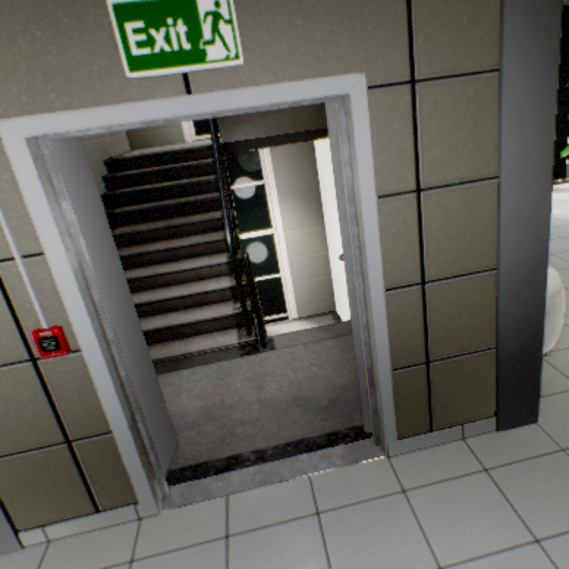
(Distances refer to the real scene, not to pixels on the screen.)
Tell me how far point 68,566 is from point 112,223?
12.8 ft

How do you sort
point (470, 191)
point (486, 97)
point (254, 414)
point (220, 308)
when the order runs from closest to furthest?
point (486, 97) < point (470, 191) < point (254, 414) < point (220, 308)

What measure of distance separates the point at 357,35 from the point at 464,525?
7.90ft

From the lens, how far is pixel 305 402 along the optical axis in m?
3.55

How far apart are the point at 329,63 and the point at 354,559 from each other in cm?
234

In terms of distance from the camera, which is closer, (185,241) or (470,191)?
(470,191)

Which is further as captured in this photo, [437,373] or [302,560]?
[437,373]

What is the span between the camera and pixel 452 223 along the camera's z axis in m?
2.40

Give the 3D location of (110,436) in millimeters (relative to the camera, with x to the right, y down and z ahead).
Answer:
(-916, 818, 2589)

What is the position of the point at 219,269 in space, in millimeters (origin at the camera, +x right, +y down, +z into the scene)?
(-663, -152, 5046)

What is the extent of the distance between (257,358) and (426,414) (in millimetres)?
1908

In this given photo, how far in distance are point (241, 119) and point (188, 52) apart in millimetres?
3910

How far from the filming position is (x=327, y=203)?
26.2 feet

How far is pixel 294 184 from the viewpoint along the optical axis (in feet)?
27.6

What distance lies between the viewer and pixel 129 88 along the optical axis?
2057 millimetres

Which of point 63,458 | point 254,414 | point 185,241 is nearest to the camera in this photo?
point 63,458

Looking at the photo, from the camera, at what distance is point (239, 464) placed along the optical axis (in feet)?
9.99

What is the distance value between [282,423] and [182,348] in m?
1.44

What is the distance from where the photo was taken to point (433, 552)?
2.19 meters

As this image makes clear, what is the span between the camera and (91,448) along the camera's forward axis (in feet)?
8.53

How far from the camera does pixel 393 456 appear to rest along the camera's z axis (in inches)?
112

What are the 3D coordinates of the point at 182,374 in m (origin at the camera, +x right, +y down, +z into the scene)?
(-0.89, 0.82, 4.30)

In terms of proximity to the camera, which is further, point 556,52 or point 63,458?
point 63,458
